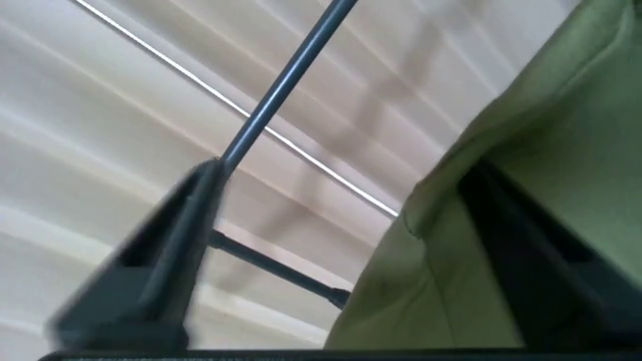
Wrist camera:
Quick one: depth of the spot at pixel (x=18, y=37)? Use a full sentence. The distance between the lens and the spot at pixel (x=18, y=37) is 42.8 cm.
Quick one: depth of the spot at pixel (x=34, y=293)? Use a full sentence. The distance between the lens and the spot at pixel (x=34, y=293) is 58.2 cm.
Quick one: depth of the spot at pixel (x=53, y=252)? Use a full sentence. The distance between the lens and the spot at pixel (x=53, y=252) is 55.6 cm.
